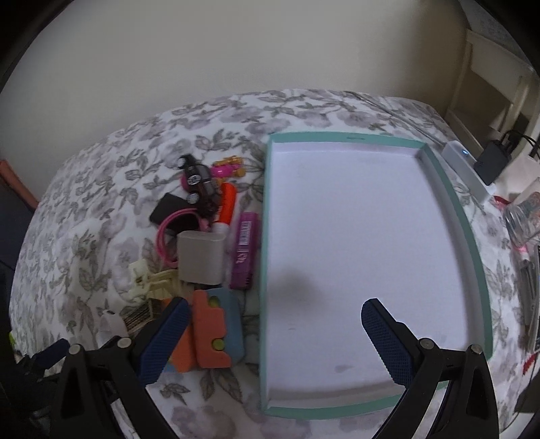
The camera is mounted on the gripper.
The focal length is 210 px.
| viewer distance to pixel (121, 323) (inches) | 6.7 |
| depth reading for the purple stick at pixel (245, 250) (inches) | 7.7 |
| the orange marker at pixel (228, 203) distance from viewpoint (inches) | 8.4 |
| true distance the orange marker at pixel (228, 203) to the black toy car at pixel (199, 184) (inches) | 1.5 |
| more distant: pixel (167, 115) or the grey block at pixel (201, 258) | pixel (167, 115) |
